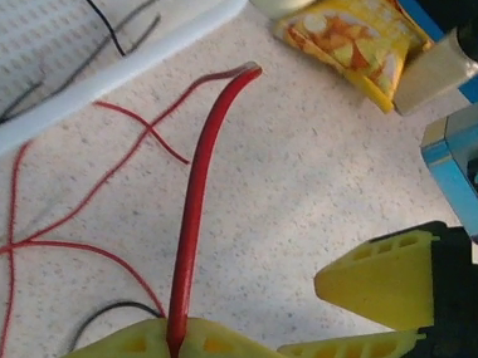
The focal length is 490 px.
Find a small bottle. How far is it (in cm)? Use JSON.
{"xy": [476, 44], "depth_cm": 40.3}
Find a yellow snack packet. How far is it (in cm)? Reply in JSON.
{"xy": [356, 30], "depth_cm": 45.1}
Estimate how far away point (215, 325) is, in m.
0.087
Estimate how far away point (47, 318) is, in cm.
32.2
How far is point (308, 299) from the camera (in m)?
0.387
